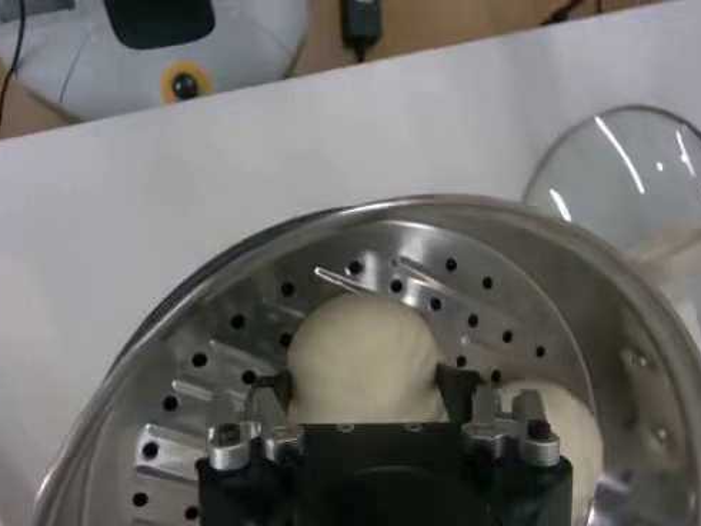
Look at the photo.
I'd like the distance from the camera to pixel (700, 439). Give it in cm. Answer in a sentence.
From where the picture was taken, pixel (700, 439) is about 21.9 centimeters away.
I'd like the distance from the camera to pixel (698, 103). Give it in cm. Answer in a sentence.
From where the picture was taken, pixel (698, 103) is about 50.1 centimeters away.
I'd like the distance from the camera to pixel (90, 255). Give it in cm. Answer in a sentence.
From where the picture was taken, pixel (90, 255) is about 33.7 centimeters away.
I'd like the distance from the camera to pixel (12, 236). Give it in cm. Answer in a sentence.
From where the picture was taken, pixel (12, 236) is about 32.2 centimeters away.
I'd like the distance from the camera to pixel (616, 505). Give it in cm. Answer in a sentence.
From where the picture was taken, pixel (616, 505) is about 26.5 centimeters away.
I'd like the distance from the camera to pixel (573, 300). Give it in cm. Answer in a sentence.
From where the picture was taken, pixel (573, 300) is about 25.8 centimeters away.
